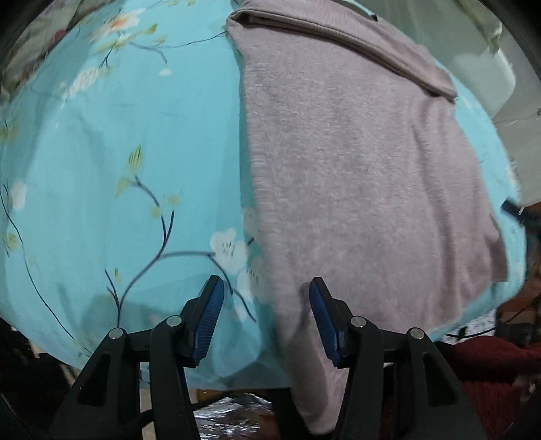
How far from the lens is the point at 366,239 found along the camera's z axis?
0.15 metres

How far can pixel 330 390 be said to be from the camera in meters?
0.12

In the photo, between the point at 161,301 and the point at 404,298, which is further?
the point at 404,298

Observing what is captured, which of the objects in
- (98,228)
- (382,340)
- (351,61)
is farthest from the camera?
(351,61)

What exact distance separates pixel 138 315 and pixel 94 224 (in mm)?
72

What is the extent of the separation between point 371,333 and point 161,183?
149 mm

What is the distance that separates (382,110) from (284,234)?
180 millimetres

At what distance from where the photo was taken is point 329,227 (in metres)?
0.15

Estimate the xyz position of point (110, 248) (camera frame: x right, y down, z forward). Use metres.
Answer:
(-0.107, 0.015, 0.113)

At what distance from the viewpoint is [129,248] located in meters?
0.12

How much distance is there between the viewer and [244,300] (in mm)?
129

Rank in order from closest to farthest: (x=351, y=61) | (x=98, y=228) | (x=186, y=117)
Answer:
(x=98, y=228) < (x=186, y=117) < (x=351, y=61)

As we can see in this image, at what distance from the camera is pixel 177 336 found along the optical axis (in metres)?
0.07

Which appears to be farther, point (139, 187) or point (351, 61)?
point (351, 61)

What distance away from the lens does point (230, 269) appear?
131 millimetres

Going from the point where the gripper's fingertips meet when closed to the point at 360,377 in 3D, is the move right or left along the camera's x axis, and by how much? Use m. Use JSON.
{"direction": "right", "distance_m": 0.030}

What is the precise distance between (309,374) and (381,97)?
11.12 inches

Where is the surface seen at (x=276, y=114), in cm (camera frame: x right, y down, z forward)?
(0.8, -9.4, 15.7)

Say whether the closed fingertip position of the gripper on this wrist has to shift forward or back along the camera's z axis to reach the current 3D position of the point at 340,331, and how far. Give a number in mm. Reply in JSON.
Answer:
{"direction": "back", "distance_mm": 58}

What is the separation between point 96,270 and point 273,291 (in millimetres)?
125

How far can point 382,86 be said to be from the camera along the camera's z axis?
18.6 centimetres

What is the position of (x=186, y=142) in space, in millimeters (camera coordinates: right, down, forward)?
(-60, -64, 140)

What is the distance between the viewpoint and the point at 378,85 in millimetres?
184

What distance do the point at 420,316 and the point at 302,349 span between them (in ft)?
0.44

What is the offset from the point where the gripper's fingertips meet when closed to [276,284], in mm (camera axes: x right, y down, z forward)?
(7, 3, 0)

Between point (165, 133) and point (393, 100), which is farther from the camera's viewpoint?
point (393, 100)

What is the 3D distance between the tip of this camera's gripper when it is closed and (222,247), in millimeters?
35
